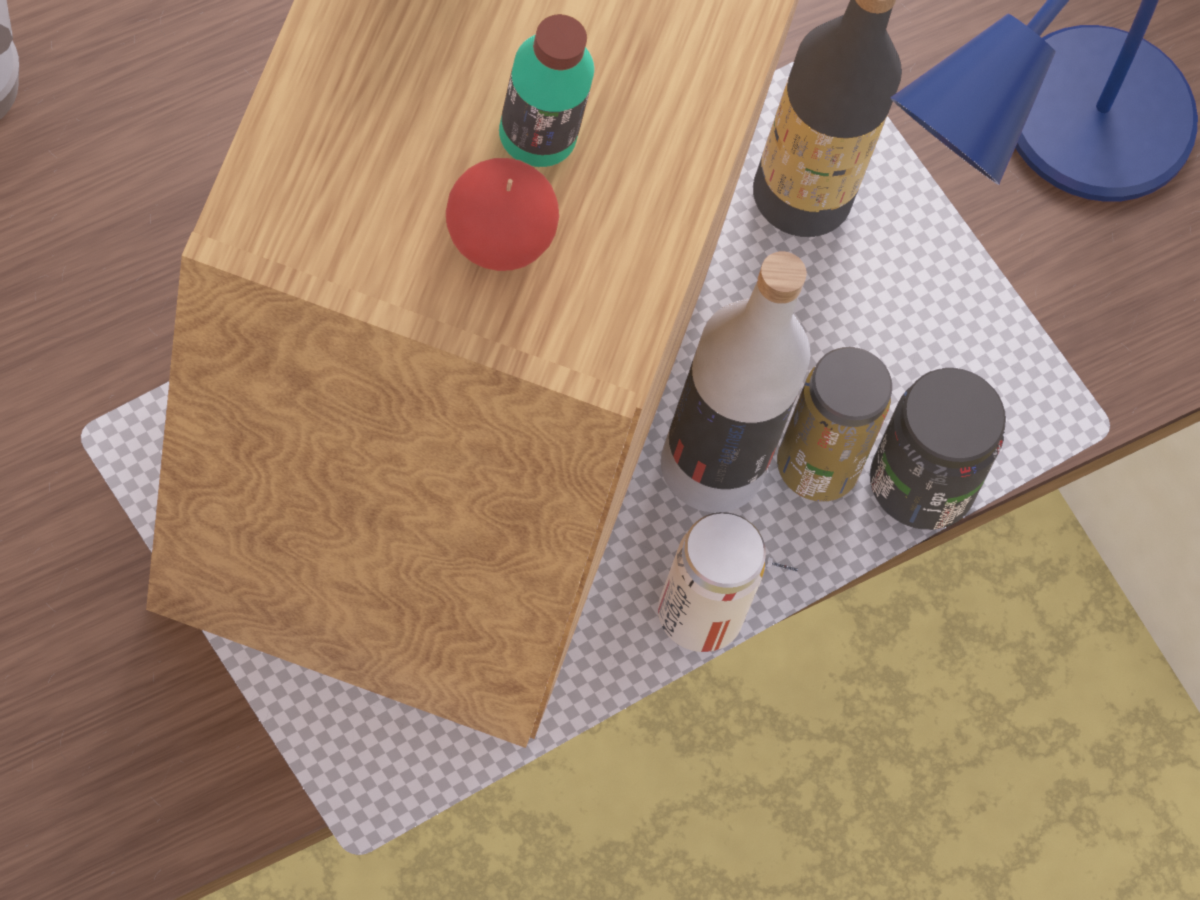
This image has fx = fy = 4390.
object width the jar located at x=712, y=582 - 0.2 ft
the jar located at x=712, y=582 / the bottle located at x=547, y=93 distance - 1.8 ft
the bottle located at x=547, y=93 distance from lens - 8.4 ft
